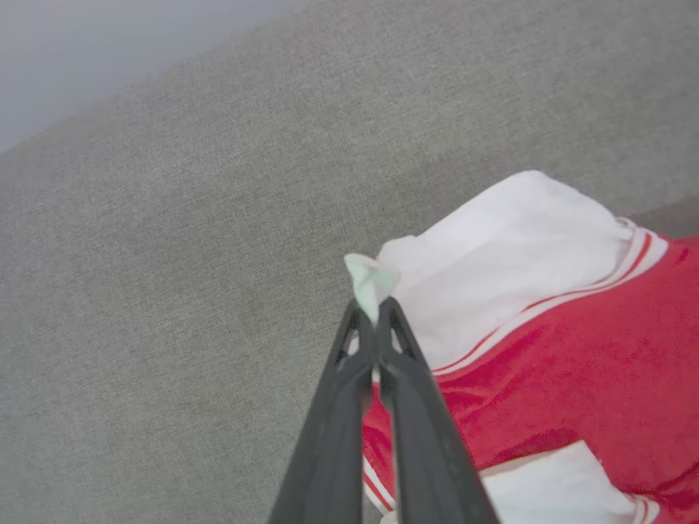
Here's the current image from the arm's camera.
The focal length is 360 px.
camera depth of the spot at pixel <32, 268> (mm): 254
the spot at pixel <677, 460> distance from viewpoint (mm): 194
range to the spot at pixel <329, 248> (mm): 221
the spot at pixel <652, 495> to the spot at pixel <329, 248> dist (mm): 251
